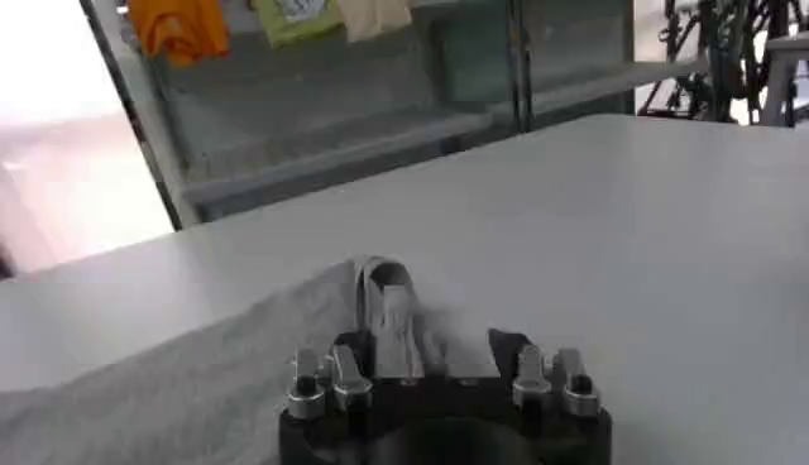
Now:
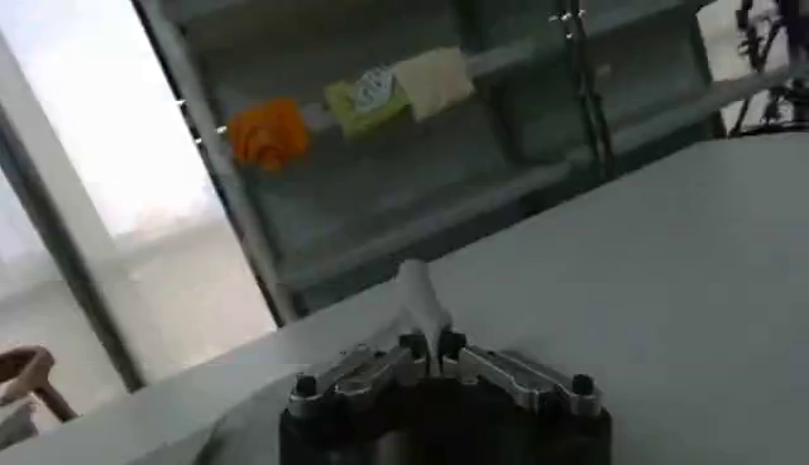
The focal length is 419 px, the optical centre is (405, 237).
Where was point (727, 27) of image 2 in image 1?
[656, 10]
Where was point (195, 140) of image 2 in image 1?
[87, 15]
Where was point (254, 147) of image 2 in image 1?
[161, 36]
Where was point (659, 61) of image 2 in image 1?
[592, 30]
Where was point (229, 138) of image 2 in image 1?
[131, 19]
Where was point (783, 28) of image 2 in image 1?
[698, 23]
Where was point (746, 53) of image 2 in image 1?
[665, 40]
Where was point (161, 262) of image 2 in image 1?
[42, 150]
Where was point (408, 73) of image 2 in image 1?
out of view
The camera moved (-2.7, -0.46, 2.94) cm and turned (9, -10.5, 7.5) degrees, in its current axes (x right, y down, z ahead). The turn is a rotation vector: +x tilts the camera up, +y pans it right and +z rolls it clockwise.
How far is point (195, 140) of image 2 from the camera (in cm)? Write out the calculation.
Same point in image 1: (87, 15)
Lens distortion: small
Corrected for the turn = (87, 15) rotated by (-9, 10.5, -7.5) degrees = (190, 143)
Shift in x = 190 − 195 = -5 px, too small to triangulate
Depth by eye ≈ 88.4 cm
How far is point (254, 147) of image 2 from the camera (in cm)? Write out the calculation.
Same point in image 1: (161, 36)
Lens distortion: small
Corrected for the turn = (161, 36) rotated by (-9, 10.5, -7.5) degrees = (248, 149)
Shift in x = 248 − 254 = -6 px, too small to triangulate
Depth by eye ≈ 99.8 cm
